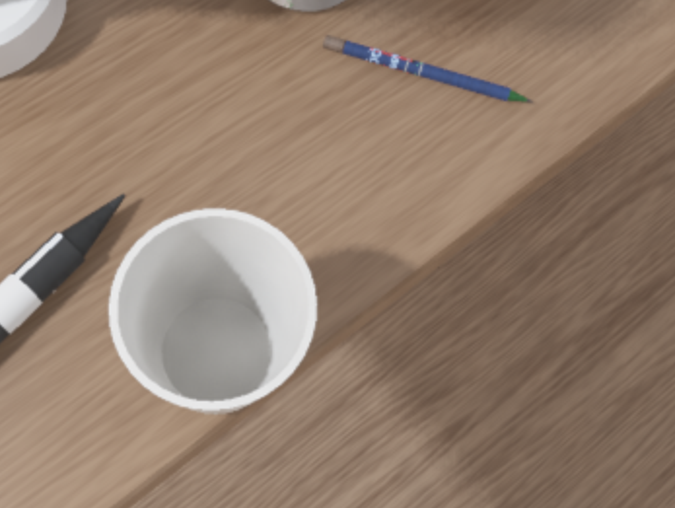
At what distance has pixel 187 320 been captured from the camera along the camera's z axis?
455 millimetres

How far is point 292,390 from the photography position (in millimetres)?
1296

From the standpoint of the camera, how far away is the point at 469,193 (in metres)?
0.49

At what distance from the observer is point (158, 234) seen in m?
0.39
